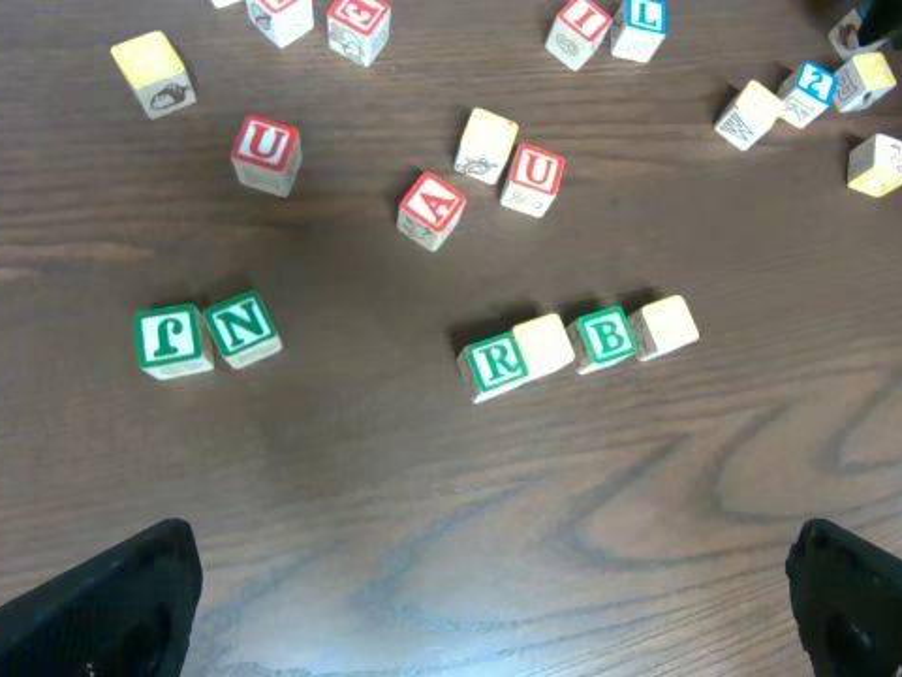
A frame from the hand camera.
> Can you estimate how wide the block located at (x=429, y=207) actually is, in cm? Roughly is fine. Reply in plain English.
Maybe 3 centimeters.
> Guess how far the block located at (x=429, y=207) is from the lens. Answer in cm. Roughly is fine. Reply in plain English.
Roughly 36 centimeters.
